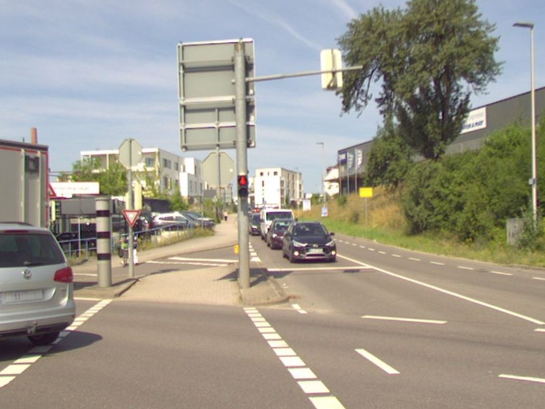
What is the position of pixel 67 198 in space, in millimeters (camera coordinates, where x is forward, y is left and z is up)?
(16198, 5205, 132)

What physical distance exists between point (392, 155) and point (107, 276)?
56.7 metres

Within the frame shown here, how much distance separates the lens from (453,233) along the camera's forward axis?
3139 centimetres

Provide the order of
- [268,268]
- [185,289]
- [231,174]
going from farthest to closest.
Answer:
[268,268]
[185,289]
[231,174]

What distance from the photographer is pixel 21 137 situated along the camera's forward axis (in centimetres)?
1531

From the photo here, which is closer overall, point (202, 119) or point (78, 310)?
point (78, 310)

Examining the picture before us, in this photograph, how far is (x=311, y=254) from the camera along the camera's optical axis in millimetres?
23832

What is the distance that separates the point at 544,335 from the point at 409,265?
1388cm

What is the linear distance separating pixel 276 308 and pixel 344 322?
2636 mm

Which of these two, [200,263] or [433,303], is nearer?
[433,303]

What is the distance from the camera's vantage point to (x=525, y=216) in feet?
84.7

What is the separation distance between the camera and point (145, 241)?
44413mm

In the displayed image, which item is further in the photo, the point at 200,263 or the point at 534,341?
the point at 200,263

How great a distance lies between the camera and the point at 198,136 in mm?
16820

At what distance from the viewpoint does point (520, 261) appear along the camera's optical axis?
23119 mm

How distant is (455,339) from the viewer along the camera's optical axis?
9.40 m

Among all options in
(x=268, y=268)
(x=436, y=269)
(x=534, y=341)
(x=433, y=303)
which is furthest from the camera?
(x=268, y=268)

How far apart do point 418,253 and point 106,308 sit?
2367cm

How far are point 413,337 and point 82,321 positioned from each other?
15.8 ft

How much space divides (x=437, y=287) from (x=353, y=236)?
90.8 ft

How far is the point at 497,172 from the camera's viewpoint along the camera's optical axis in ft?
100

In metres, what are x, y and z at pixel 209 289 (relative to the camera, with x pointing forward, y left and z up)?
(17.66, 1.74, -2.29)

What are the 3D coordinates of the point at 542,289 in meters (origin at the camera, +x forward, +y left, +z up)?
(15.86, -6.46, -1.99)
